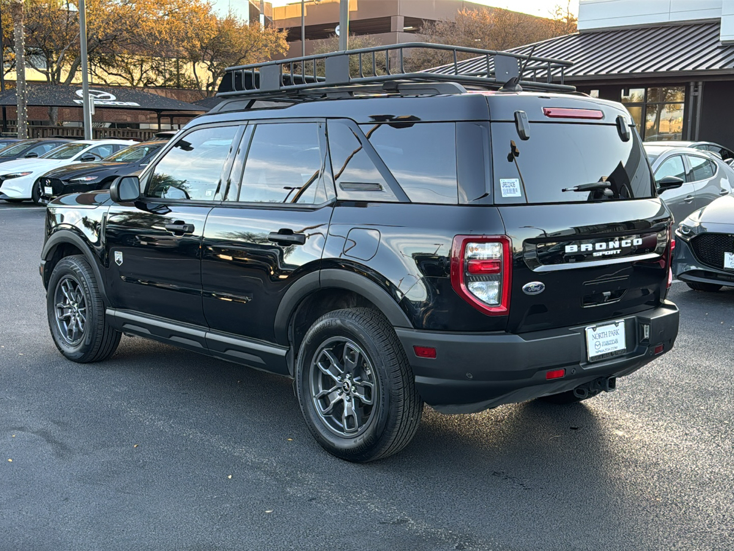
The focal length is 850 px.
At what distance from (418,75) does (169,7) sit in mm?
41569

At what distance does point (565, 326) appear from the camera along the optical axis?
13.5 feet

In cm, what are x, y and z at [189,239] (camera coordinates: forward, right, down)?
(523, -109, -22)

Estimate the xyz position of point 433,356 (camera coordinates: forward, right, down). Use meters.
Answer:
(3.97, 0.31, 0.38)

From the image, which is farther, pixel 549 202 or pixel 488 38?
pixel 488 38

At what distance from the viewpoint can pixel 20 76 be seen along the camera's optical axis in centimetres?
2948

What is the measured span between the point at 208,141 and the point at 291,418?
1.83 m

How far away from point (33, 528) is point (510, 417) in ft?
9.07

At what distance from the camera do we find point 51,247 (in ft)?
21.4

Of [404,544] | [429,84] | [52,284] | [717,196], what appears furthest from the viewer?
[717,196]

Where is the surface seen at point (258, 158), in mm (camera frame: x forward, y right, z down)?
(5003, -637, -688)

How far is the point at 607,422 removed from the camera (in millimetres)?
5063

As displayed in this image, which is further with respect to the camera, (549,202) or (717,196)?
(717,196)

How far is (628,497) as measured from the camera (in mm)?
3984

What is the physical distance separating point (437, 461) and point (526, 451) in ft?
1.67

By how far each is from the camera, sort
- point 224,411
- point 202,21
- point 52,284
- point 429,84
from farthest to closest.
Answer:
point 202,21
point 52,284
point 224,411
point 429,84

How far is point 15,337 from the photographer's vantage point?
276 inches

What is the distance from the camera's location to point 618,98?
27288mm

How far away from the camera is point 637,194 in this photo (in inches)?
184

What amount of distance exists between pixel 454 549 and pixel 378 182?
5.95 feet

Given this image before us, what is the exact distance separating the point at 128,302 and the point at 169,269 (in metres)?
0.59

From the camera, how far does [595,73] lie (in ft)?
81.7

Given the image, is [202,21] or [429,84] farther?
[202,21]
